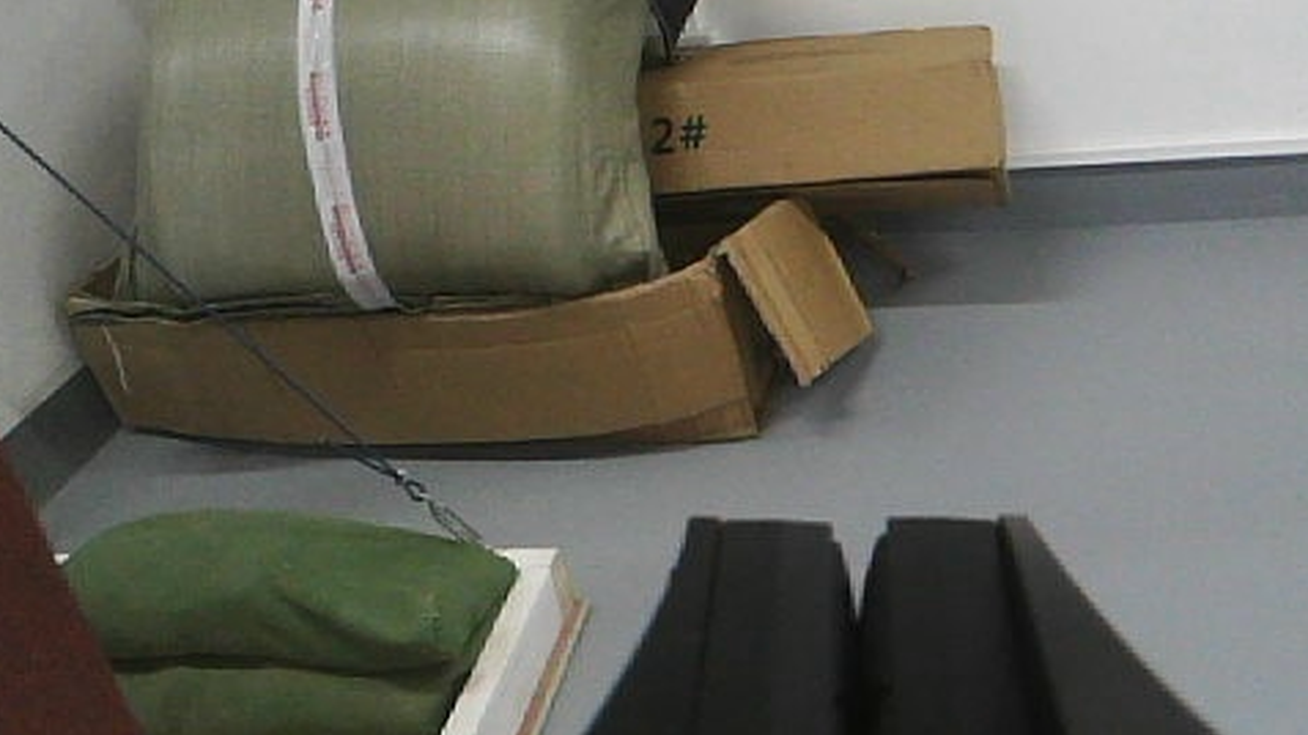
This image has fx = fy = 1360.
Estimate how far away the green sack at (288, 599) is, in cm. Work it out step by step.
Real size ≈ 14.6 cm
Edges: (286, 661), (293, 513)
Size in the image = √((293 - 286)² + (661 - 513)²) = 148 px
Distance = focal length · real size / size in the image = 1360 · 14.6 / 148 = 134.2 cm
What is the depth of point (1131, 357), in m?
1.800
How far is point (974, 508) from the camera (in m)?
1.563
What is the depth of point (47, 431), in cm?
180.9
